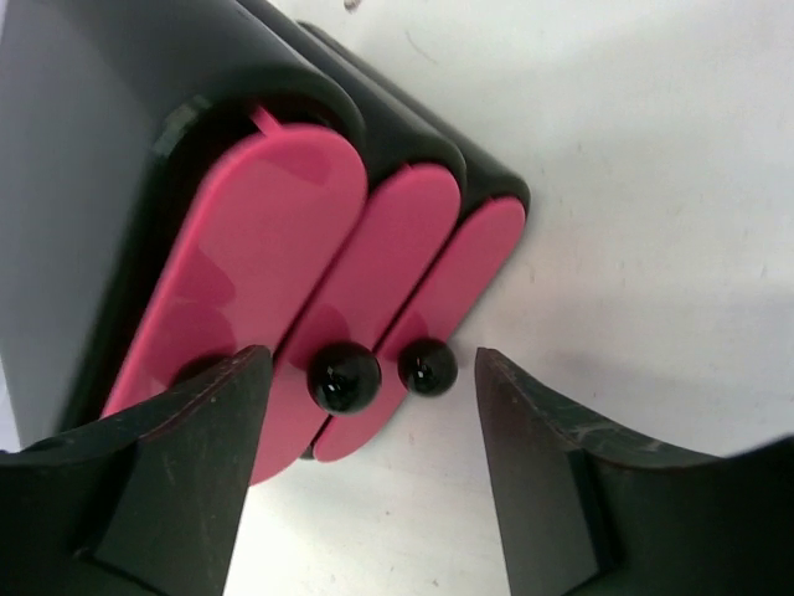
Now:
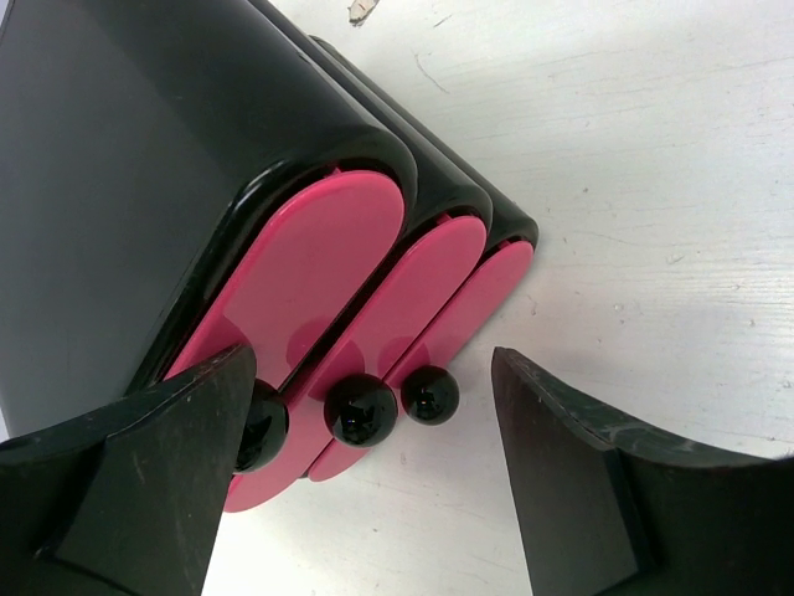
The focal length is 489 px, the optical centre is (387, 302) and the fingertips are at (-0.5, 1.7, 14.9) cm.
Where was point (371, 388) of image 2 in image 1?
[352, 355]
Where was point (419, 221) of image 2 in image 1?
[378, 173]
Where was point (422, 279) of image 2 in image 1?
[394, 238]
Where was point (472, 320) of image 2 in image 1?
[466, 289]
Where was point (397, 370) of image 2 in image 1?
[390, 340]
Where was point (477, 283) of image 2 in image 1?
[462, 245]
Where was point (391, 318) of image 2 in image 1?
[368, 281]
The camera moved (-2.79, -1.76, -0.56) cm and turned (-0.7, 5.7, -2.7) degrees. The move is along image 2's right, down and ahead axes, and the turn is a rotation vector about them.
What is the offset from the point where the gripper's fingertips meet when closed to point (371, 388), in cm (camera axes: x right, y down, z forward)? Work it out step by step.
Match in image 1: (352, 355)
Lens distortion: small
With the camera's turn undone = (352, 355) rotated by (0.7, -5.7, 2.7) degrees = (300, 347)
Parallax in x = 300 − 371 = -71 px
Pixels from centre = 300 − 387 = -87 px
Depth = (focal length × move right − pixels from centre × move ahead) ÷ parallax = (489 × (-2.79) − (-87) × (-0.56)) ÷ (-71) = (-1364.31 − 48.72) ÷ (-71) = -1413.03 ÷ (-71) = 19.9 cm
Right of the camera = (x − centre x) × depth ÷ focal length = (371 − 387) × 19.9 ÷ 489 = -0.7 cm
Down from the camera = (y − centre y) × depth ÷ focal length = (388 − 302) × 19.9 ÷ 489 = 3.5 cm
From the fingertips = (right, down, depth) − fingertips = (-0.7, 3.5, 19.9) − (-0.5, 1.7, 14.9) = (-0.2, 1.8, 5.0) cm
Is that point where the fingertips would close? no
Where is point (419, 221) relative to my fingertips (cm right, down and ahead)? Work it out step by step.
Match in image 1: (378, 173)
Lens distortion: small
With the camera's turn undone = (378, 173) rotated by (0.7, -5.7, 2.7) degrees = (335, 164)
Parallax in x = 335 − 419 = -84 px
Pixels from centre = 335 − 387 = -52 px
Depth = (focal length × move right − pixels from centre × move ahead) ÷ parallax = (489 × (-2.79) − (-52) × (-0.56)) ÷ (-84) = (-1364.31 − 29.12) ÷ (-84) = -1393.43 ÷ (-84) = 16.6 cm
Right of the camera = (x − centre x) × depth ÷ focal length = (419 − 387) × 16.6 ÷ 489 = 1.1 cm
Down from the camera = (y − centre y) × depth ÷ focal length = (221 − 302) × 16.6 ÷ 489 = -2.7 cm
From the fingertips = (right, down, depth) − fingertips = (1.1, -2.7, 16.6) − (-0.5, 1.7, 14.9) = (1.6, -4.4, 1.7) cm
Is that point where the fingertips would close? no
